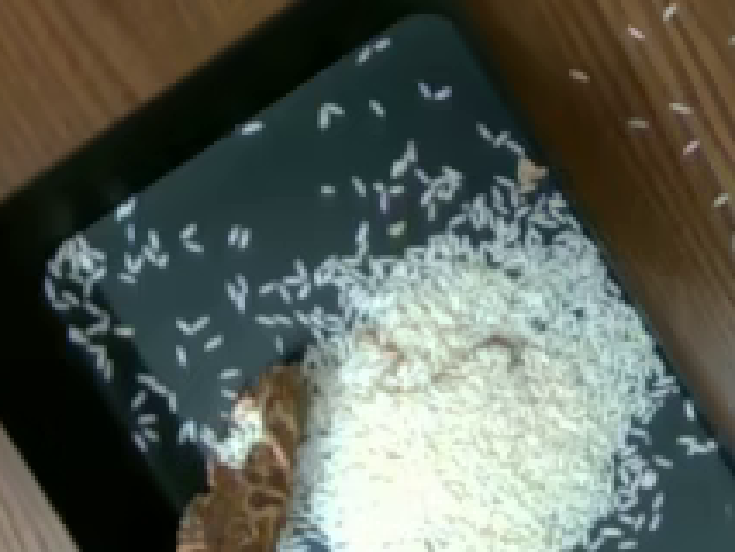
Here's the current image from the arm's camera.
Tell me how far into the scene point <101, 301> sits, measured from the camera. Tell me briefly.
Point <101, 301> appears at a camera distance of 40.0 centimetres.

In this picture, how far from the camera is point <139, 198>? Tell me briefly.
The depth at point <139, 198> is 39.2 centimetres.

Compute the depth of point <305, 239> in camera coordinates. Tell me briefly.
Point <305, 239> sits 37.4 centimetres from the camera.

does point <522, 98> exceed 14 centimetres in distance from the camera
Yes or no?
Yes

